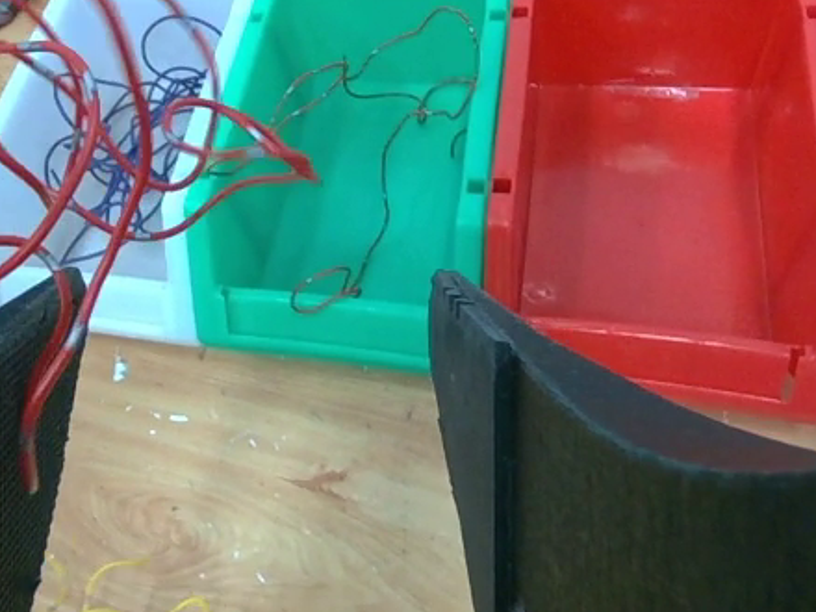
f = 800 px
(1) If a hand at the photo's centre reaches for the red bin at x=663, y=342, does it go left or right?
Solution: Right
(2) Say someone nudges the red bin at x=663, y=342 straight away from the middle of the picture. Would it slide left or right?
Solution: Right
